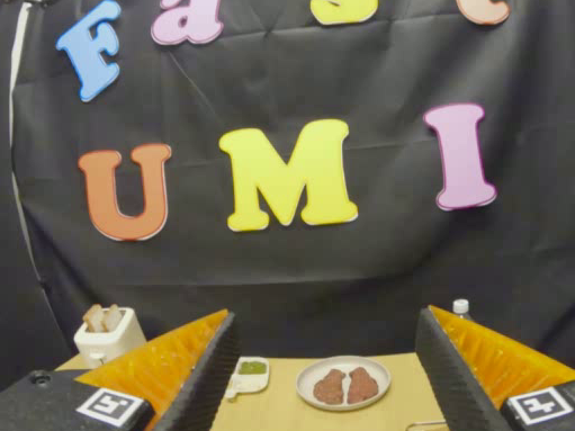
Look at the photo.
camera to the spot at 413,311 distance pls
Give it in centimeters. 92.9 cm
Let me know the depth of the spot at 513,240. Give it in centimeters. 84.9 cm
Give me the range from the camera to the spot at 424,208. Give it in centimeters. 89.5 cm
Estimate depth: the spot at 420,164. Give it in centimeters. 88.9 cm
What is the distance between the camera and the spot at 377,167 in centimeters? 91.3 cm
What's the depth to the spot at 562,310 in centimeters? 81.6 cm
